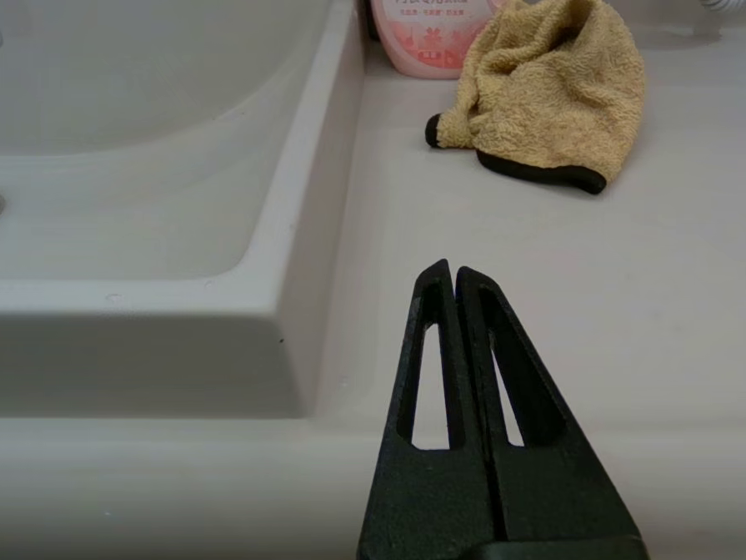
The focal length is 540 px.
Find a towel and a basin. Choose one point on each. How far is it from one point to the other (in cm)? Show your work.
Towel: pixel (545, 111), depth ≈ 32.4 cm
Basin: pixel (145, 118), depth ≈ 42.8 cm
Difference across the image ≈ 29.8 cm
Depth difference = 42.8 - 32.4 = 10.4 cm
Straight-line distance = √(difference across the image² + depth difference²) = √(29.8² + 10.4²) = 31.6 cm
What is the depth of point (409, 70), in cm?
41.3
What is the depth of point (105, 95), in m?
0.421
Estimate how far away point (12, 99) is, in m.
0.421
